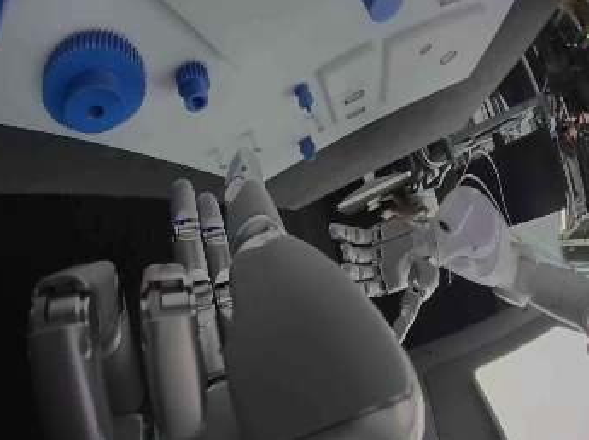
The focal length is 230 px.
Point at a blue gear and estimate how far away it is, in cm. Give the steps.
Position in the image: (192, 79)
Endpoints: (192, 62), (192, 111)
Size in pixels = 111 - 62 = 49 px
Real size: about 2.6 cm
Distance from the camera = focal length * real size / size in pixels = 230 * 2.6 / 49 = 12.2 cm
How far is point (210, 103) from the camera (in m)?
0.17
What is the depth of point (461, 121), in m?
0.45
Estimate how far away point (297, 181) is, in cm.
48.6
